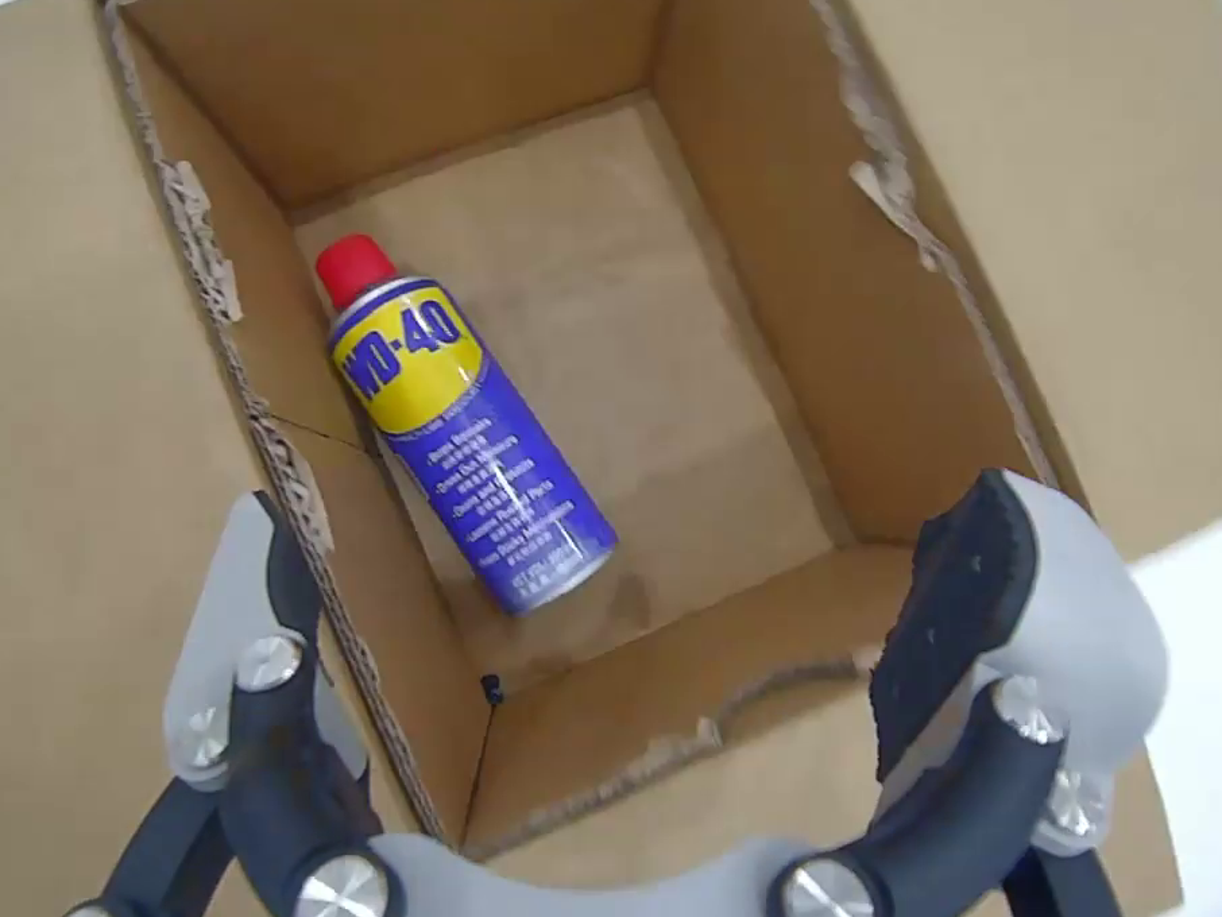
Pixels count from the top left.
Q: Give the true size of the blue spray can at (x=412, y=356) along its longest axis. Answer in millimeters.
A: About 193 millimetres.
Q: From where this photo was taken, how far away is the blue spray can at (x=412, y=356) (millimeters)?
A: About 278 millimetres.
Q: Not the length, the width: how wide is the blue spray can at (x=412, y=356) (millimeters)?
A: About 60 millimetres.
